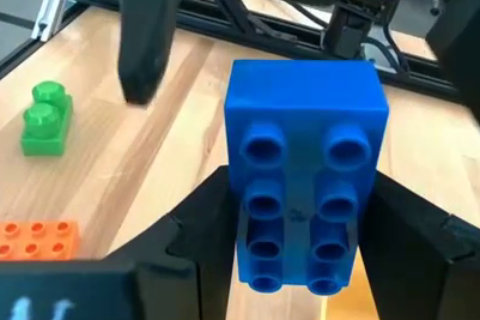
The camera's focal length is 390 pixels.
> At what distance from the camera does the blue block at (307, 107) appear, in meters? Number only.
0.079
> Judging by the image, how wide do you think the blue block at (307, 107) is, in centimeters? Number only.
3.2
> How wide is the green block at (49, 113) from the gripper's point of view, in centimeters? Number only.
3.7
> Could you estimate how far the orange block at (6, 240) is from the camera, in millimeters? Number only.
247
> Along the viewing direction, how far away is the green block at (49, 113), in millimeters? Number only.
315
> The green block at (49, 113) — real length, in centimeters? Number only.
6.3
